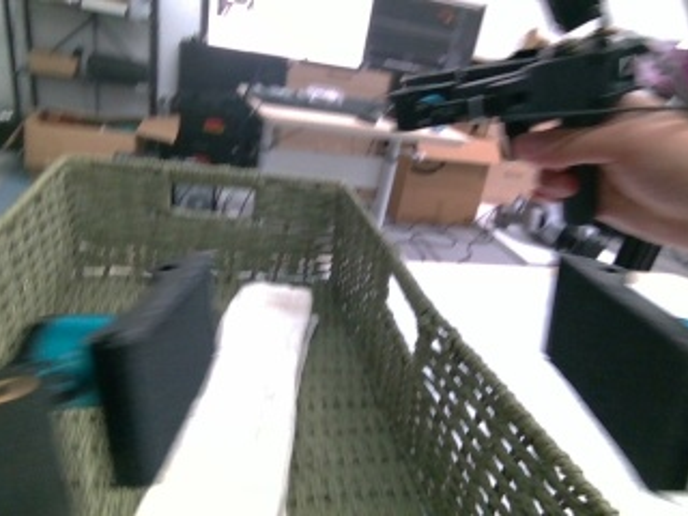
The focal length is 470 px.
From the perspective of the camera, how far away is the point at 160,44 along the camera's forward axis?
9.293 ft

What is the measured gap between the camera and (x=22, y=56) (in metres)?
2.70

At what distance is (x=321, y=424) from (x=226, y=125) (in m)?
2.73

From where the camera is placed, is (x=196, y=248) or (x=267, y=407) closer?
(x=267, y=407)

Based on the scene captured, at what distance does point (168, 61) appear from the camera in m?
2.90

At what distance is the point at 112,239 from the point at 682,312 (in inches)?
28.18

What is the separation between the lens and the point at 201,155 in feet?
9.43

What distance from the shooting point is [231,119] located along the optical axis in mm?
2791

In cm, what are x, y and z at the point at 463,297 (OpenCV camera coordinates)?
(14.2, 4.8, 56.2)

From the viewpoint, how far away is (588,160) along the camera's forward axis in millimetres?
271

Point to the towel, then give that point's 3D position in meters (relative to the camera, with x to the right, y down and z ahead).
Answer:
(250, 396), at (-0.065, 0.096, 0.321)

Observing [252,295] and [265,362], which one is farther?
[252,295]

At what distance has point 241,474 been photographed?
0.870 ft

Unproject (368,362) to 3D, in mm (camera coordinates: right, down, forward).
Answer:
(20, 85, 383)

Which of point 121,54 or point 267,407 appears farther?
point 121,54

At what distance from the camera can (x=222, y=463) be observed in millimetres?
270

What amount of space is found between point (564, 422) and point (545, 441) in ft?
0.77

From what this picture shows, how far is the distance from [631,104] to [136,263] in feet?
1.40
